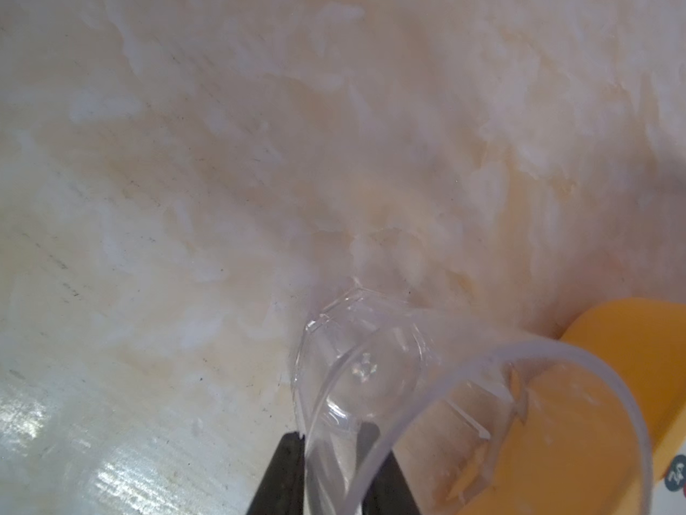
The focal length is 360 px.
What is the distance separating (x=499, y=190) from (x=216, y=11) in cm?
14.3

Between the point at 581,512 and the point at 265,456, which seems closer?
the point at 581,512

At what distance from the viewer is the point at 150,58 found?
125 mm

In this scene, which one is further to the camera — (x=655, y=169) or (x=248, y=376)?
(x=655, y=169)

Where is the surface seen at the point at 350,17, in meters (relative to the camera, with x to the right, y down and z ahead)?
(0.003, -0.093, 0.147)

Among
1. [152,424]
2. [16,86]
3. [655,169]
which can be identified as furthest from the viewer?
[655,169]

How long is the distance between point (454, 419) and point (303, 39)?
0.562 ft

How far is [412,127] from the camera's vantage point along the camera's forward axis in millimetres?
161

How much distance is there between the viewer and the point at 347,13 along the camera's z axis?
146mm

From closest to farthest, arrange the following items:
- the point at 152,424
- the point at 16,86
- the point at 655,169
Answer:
the point at 16,86
the point at 152,424
the point at 655,169

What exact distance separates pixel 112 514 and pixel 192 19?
0.178m

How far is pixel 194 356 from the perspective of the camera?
142mm

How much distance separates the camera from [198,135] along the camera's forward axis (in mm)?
134

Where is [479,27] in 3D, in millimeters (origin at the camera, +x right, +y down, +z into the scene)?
(62, -99, 166)

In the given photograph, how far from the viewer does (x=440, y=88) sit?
16.3cm

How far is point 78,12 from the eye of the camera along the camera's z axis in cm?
11.7

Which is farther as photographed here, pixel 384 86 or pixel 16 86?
pixel 384 86

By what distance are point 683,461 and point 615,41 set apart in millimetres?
207

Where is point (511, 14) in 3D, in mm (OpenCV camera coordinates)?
(79, -107, 171)

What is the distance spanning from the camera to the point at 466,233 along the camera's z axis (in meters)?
0.175

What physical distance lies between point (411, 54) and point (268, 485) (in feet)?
0.517

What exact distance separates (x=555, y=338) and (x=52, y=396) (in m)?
0.230

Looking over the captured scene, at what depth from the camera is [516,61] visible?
0.175 m
